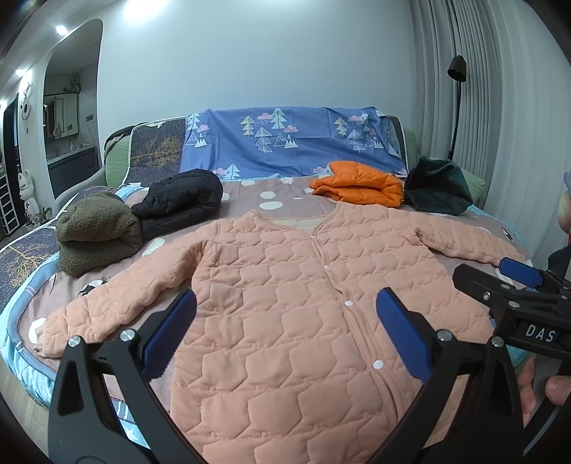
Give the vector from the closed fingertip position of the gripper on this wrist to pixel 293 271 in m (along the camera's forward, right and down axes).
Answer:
(0.227, 0.011, 0.036)

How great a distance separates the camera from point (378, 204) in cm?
58.4

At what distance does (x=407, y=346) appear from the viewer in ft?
0.236

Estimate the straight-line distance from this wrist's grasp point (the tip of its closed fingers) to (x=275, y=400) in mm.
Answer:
141

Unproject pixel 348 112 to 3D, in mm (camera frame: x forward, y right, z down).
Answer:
(1274, 406, -764)

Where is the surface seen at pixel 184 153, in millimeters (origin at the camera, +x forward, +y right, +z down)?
(1185, -622, -456)

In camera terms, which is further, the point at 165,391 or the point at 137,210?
the point at 137,210

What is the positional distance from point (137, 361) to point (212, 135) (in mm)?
1386

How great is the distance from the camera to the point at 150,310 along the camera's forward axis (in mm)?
274

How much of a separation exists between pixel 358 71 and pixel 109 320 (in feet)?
6.122

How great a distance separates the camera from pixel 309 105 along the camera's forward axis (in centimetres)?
134.9

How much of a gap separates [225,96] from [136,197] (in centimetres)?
98.0

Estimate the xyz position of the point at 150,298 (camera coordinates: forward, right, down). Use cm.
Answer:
(27.3, -20.6, 10.7)

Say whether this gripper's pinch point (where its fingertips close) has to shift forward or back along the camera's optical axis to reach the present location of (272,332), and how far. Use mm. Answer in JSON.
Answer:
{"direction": "forward", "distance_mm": 114}

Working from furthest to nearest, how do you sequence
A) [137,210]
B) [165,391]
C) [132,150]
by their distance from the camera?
[132,150], [137,210], [165,391]

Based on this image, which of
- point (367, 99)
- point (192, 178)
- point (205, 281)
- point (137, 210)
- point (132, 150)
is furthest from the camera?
point (367, 99)

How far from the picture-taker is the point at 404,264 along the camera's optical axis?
0.359 metres

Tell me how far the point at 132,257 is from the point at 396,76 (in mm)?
2012

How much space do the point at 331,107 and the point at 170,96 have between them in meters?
1.177

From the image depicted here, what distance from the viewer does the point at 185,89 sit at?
4.034ft

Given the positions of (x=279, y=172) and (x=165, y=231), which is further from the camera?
(x=279, y=172)

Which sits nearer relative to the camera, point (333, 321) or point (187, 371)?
point (187, 371)

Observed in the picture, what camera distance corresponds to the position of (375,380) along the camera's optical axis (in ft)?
0.587

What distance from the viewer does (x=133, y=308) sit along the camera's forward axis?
0.256 m

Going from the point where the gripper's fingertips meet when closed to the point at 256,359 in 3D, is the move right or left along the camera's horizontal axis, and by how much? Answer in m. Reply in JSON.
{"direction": "left", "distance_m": 0.033}

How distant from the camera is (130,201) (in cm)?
68.0

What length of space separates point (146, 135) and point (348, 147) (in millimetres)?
1355
